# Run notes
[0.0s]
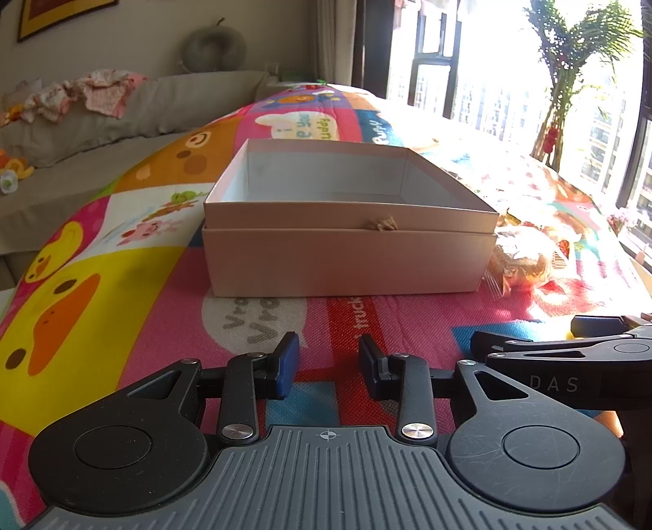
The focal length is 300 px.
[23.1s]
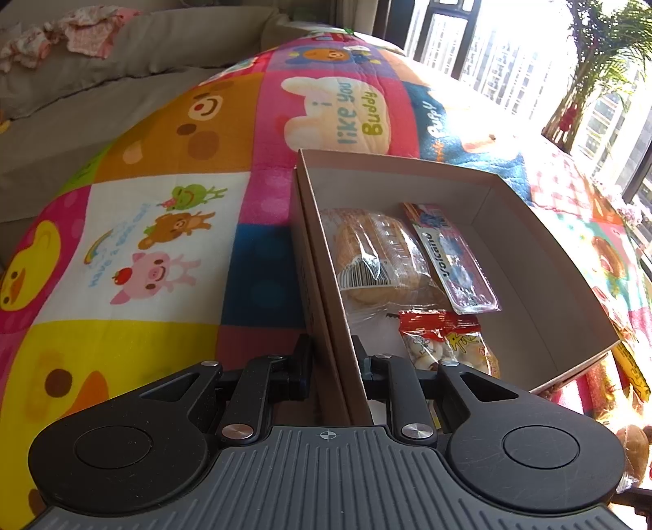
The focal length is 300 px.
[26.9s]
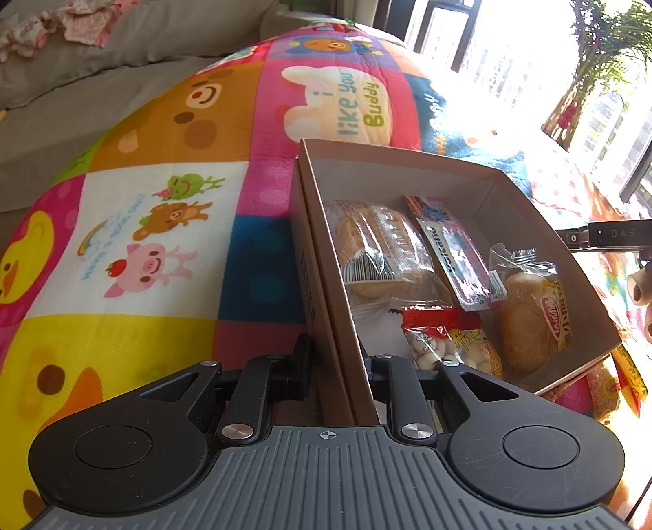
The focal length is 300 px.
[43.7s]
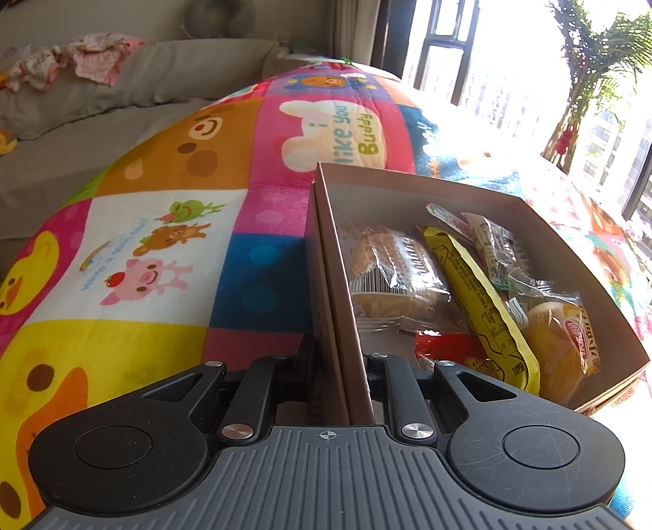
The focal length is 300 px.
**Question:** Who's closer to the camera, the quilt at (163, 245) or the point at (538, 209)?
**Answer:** The quilt at (163, 245) sits closer.

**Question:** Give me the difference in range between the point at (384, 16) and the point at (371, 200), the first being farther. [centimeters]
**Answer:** 61.2 centimeters, approximately.

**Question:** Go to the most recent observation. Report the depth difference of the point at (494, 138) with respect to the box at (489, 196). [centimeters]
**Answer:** The gap is 20.5 centimeters.

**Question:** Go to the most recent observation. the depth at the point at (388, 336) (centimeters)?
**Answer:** That's 14.8 centimeters.

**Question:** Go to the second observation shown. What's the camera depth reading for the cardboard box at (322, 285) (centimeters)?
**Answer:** Depth: 13.2 centimeters.

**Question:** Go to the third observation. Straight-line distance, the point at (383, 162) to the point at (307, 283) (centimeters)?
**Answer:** Approximately 12.2 centimeters.

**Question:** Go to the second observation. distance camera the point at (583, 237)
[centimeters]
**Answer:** I'd say 35.8 centimeters.

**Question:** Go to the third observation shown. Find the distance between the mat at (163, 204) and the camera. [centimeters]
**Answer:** It's 25.4 centimeters away.

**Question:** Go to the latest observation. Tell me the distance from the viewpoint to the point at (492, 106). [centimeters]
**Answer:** About 218.0 centimeters from the camera.

